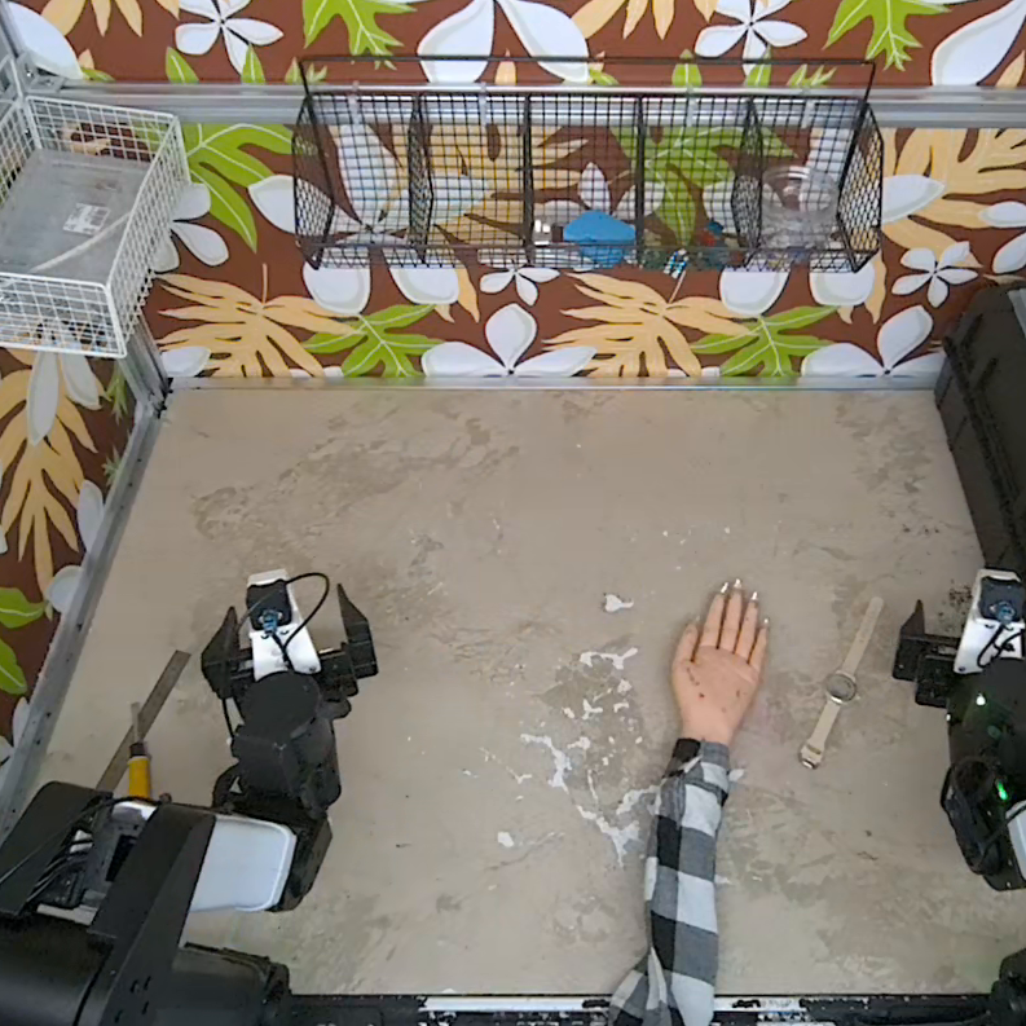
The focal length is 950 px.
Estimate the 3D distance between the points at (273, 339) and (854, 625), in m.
0.790
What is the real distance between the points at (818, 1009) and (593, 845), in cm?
22.7
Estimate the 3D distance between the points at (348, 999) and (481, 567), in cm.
44.2
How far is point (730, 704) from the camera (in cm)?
91.3
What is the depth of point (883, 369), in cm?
127.3
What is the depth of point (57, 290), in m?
0.776
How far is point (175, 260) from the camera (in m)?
1.128
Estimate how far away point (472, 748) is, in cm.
92.1
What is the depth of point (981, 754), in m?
0.723
